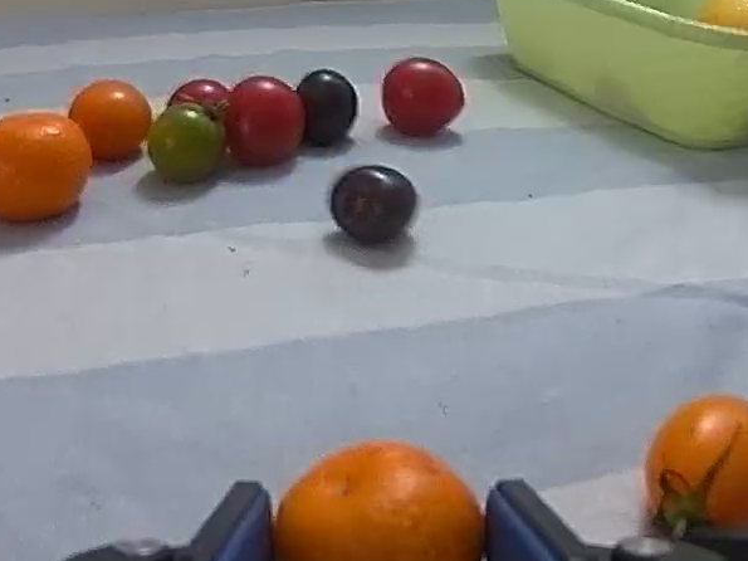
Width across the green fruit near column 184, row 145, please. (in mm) 25 millimeters
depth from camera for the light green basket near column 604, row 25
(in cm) 35.8 centimeters
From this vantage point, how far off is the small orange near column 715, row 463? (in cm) 17.5 centimeters
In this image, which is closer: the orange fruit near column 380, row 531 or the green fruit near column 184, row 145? the orange fruit
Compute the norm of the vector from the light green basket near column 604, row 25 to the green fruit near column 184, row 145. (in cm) 17.5 centimeters
